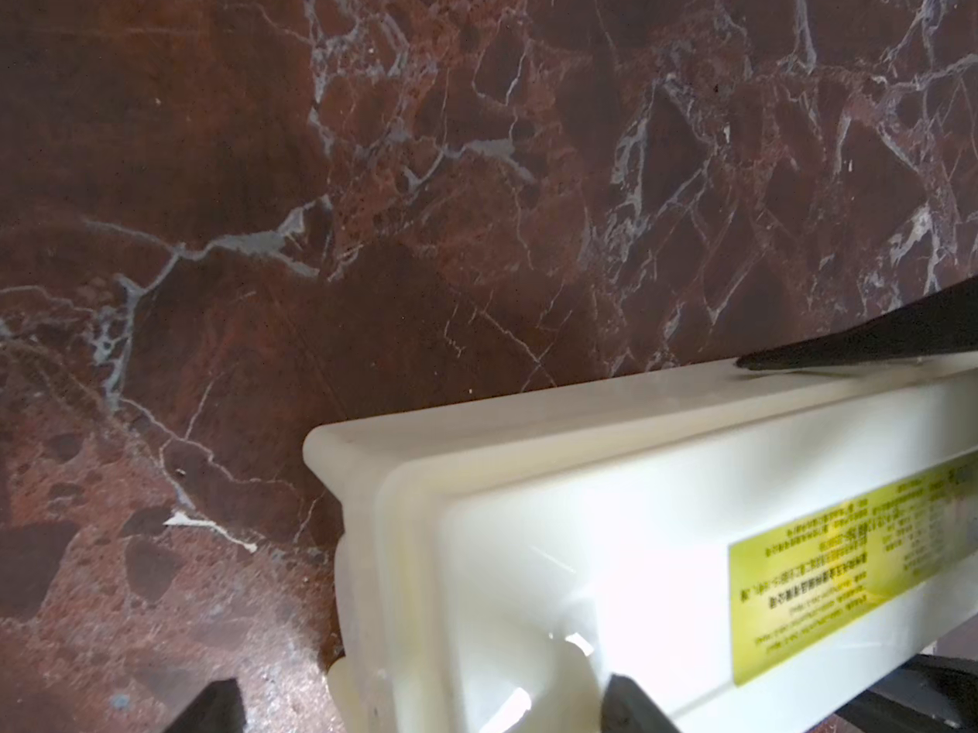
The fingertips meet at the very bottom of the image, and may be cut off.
- What's the lateral misalignment of the yellow-green label at pixel x=826, y=566 relative to the jaws, in cm? Return JSON. Positive means right.
- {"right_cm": 9.9}
- Question for the scene: gripper goes 1 centimetre ahead in its facing direction — is the yellow-green label at pixel x=826, y=566 still beyond it? Return JSON.
- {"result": true}
